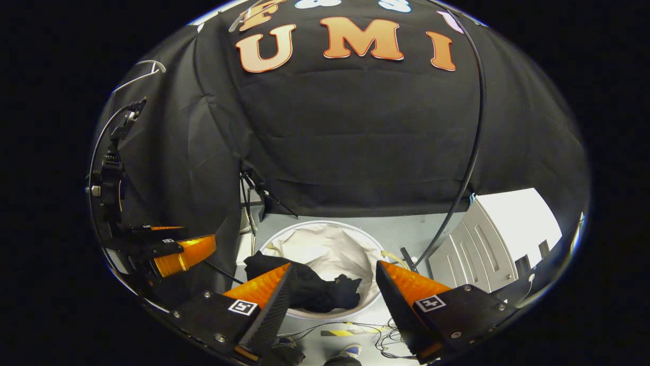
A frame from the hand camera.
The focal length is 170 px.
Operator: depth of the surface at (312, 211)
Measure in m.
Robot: Depth: 1.235 m.
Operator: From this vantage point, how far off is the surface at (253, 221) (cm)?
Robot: Close to 120.7 cm.
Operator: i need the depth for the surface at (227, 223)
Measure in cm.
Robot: Close to 109.9 cm.
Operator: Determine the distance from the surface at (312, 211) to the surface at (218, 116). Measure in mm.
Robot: The distance is about 964 mm.
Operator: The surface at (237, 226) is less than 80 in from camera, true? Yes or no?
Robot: yes
